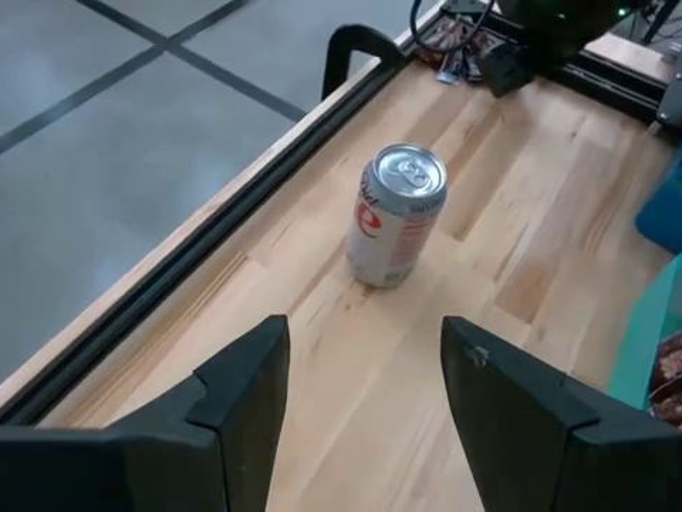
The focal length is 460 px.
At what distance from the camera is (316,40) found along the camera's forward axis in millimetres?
2148

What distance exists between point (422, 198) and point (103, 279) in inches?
49.60

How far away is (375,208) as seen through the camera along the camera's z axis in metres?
0.340

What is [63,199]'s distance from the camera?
1469 mm

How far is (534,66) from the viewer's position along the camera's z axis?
53.9 cm

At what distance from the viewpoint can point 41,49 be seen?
1886 millimetres

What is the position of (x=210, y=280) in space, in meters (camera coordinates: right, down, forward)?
(-0.116, 0.022, 0.406)

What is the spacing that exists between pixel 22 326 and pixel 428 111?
48.42 inches

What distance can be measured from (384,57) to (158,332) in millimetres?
429

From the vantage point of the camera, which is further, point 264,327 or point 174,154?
point 174,154

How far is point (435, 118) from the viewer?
565 millimetres

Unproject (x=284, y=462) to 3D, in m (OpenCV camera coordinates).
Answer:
(-0.041, 0.150, 0.332)

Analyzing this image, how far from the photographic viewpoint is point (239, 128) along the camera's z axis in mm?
1753

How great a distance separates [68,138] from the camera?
5.319ft

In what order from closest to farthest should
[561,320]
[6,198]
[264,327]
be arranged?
1. [264,327]
2. [561,320]
3. [6,198]

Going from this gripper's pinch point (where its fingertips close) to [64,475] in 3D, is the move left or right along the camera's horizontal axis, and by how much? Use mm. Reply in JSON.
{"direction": "left", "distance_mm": 28}

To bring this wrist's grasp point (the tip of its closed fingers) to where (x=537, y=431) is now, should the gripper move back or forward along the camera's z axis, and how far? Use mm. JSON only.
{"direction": "back", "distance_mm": 41}

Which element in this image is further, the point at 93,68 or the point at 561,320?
the point at 93,68

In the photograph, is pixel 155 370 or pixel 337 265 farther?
pixel 337 265

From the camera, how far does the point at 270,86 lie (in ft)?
6.302

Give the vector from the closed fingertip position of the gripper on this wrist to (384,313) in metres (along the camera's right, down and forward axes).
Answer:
(0.031, 0.031, 0.300)

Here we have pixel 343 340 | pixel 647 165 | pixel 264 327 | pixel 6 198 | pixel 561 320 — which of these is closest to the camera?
pixel 264 327

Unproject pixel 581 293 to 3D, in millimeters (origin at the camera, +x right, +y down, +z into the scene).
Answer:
(231, 36, 446)

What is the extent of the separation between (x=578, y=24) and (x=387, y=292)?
0.336m

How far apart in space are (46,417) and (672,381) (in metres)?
0.485

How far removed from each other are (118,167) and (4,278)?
50.9cm

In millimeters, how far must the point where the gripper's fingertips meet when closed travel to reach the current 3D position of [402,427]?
274
